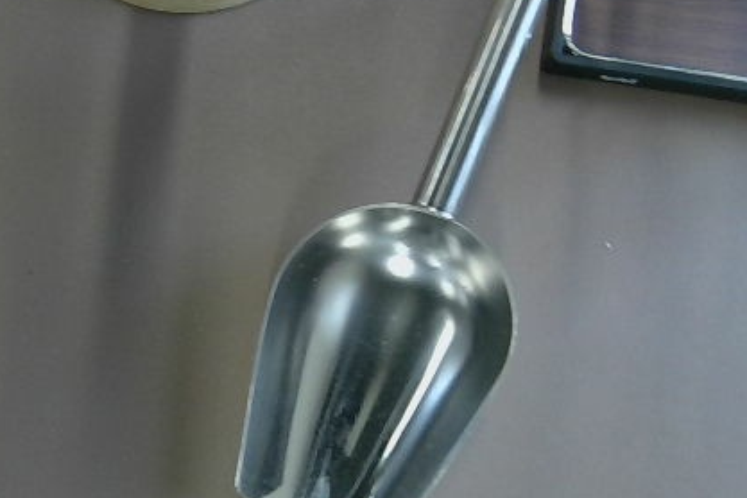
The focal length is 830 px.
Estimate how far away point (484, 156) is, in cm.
36.8
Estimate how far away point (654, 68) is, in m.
0.360
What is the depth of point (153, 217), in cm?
36.2
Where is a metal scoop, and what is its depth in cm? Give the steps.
Position in the image: (389, 325)
Edges: (336, 217), (510, 305)
Span in pixels = sqrt((510 - 336)^2 + (305 - 217)^2) = 195 px
Actual span: about 7.6 cm
Distance = focal length * actual span / span in pixels = 830 * 7.6 / 195 = 32.3 cm
